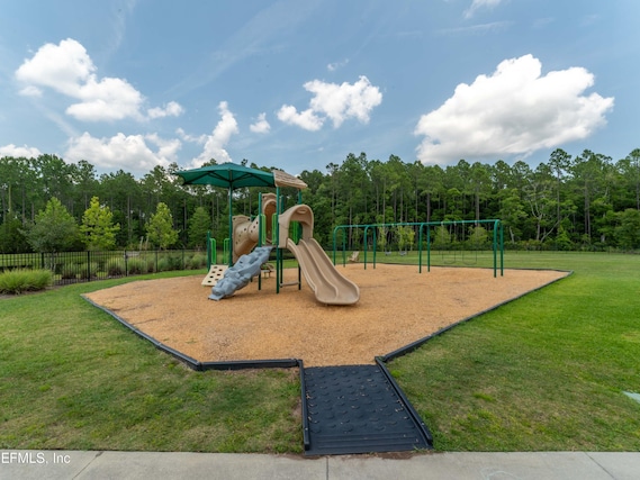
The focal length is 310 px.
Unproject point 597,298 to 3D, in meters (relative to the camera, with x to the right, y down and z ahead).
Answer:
(6.35, 1.34, 7.48)

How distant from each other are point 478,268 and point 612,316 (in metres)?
9.05

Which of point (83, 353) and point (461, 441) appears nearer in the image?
point (461, 441)

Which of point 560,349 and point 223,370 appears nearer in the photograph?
point 223,370

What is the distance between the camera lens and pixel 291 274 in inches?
518

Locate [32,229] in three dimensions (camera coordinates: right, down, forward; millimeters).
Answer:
(-13800, -482, 14333)

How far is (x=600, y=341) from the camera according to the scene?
4.53 meters

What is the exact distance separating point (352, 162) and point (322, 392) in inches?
1957

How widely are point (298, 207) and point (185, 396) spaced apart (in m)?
5.71

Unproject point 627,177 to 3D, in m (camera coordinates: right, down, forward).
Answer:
(43.14, -8.87, 46.18)

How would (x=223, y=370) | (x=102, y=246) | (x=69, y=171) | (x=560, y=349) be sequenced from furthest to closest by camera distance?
1. (x=69, y=171)
2. (x=102, y=246)
3. (x=560, y=349)
4. (x=223, y=370)

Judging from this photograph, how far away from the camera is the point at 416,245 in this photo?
134ft

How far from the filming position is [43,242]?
14149 mm

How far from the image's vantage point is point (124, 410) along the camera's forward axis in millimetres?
2601

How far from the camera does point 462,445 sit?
2215 mm

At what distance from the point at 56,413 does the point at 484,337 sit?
5.12 meters

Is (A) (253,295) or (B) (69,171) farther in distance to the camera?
(B) (69,171)

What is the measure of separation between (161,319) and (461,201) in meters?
54.8

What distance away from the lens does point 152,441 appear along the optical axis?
219 cm

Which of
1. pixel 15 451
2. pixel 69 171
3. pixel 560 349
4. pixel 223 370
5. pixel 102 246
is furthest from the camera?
pixel 69 171

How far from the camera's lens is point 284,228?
26.2 ft

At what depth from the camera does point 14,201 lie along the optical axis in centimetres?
4318

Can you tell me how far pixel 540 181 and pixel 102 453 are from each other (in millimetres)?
58426
